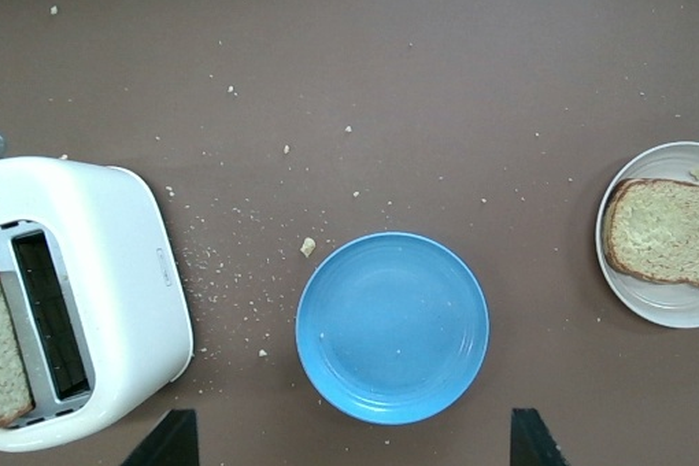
Does the ray from the fingers go within 2 inches of the blue plate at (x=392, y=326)? (Y/N)
Answer: N
How far in front of the end effector tip, along its axis, is the blue plate?
Answer: 15.4 inches
